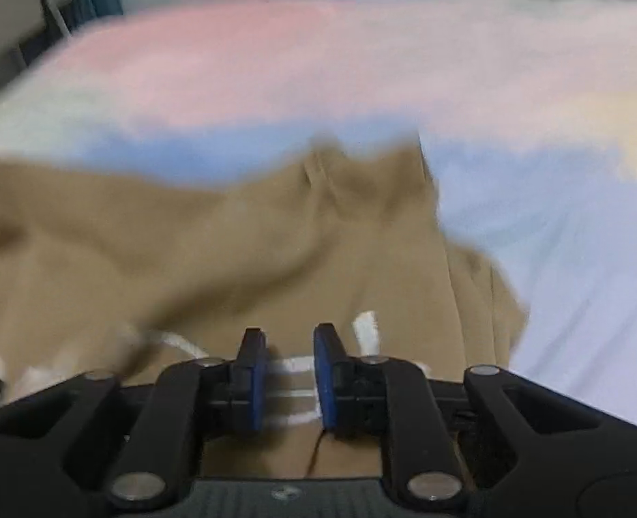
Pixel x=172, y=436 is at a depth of 7 cm.
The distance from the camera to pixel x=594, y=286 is 20 cm.
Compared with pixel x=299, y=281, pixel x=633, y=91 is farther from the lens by 13 cm.
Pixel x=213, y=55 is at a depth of 44 cm.
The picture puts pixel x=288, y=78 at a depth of 38 cm.
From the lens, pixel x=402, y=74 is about 36 cm away.
